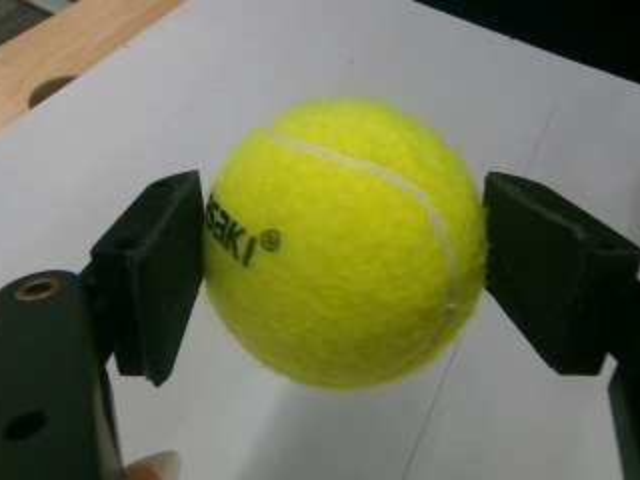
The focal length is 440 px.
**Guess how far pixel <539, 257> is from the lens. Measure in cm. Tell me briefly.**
The camera sees pixel <539, 257> at a depth of 7.0cm.

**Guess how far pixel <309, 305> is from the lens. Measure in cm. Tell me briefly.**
The camera sees pixel <309, 305> at a depth of 6.8cm.

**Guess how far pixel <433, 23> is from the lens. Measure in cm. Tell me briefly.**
The camera sees pixel <433, 23> at a depth of 37.7cm.

